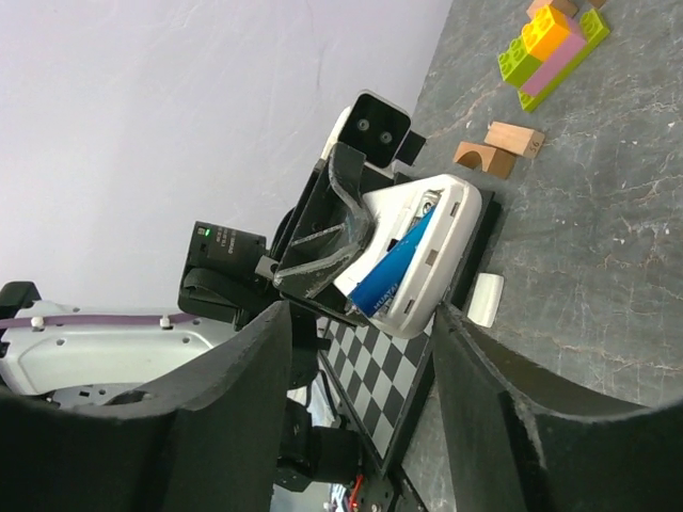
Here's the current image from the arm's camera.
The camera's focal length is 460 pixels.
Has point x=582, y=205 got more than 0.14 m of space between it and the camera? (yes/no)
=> yes
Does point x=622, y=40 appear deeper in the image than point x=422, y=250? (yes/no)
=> yes
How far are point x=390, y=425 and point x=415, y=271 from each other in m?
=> 0.396 m
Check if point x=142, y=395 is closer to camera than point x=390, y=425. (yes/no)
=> yes
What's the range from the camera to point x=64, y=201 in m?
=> 0.695 m
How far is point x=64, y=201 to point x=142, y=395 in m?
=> 0.727 m
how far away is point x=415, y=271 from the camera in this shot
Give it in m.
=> 0.138 m
